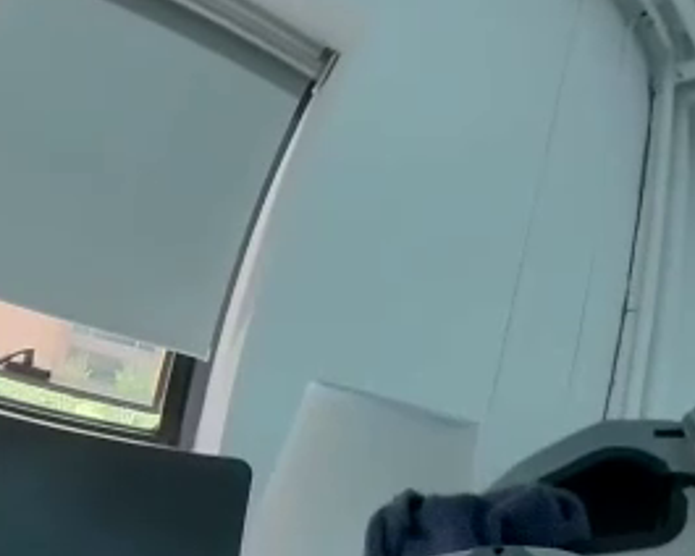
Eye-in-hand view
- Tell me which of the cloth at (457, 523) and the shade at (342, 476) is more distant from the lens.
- The shade
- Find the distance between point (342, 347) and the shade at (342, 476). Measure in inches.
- 18.1 inches
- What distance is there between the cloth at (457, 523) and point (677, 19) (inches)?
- 76.3 inches
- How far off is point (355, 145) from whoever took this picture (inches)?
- 28.9 inches
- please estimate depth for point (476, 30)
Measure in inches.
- 35.0 inches
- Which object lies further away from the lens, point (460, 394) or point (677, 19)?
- Point (677, 19)
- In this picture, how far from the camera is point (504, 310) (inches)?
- 32.4 inches
